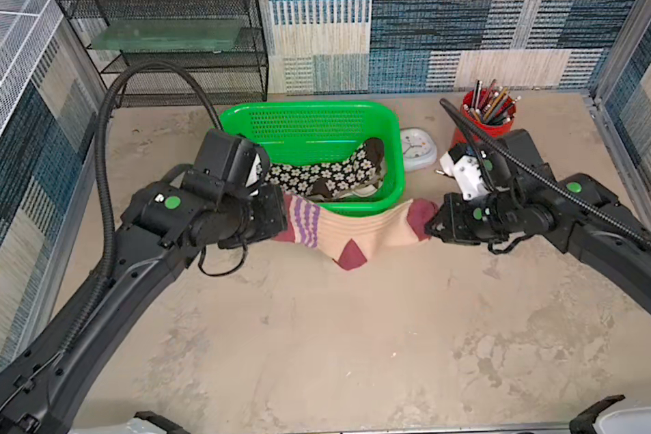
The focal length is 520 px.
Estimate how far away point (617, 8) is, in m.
1.094
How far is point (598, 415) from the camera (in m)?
0.654
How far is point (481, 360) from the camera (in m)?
0.854
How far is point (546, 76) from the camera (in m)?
1.240
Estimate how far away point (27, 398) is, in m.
0.402
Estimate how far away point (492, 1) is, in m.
1.089
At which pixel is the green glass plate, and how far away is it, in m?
(215, 34), 1.086 m
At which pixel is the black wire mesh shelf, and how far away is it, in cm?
(165, 24), 108.5 cm
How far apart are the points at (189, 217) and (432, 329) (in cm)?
53.8
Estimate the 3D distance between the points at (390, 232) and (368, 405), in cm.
27.2
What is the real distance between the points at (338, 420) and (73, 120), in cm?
83.0
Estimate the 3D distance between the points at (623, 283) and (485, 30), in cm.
73.5
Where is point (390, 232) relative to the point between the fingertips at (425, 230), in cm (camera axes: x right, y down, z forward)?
-5.3, 0.6, 1.7
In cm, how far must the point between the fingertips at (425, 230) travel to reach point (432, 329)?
19.7
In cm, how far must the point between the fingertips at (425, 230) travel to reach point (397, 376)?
25.2
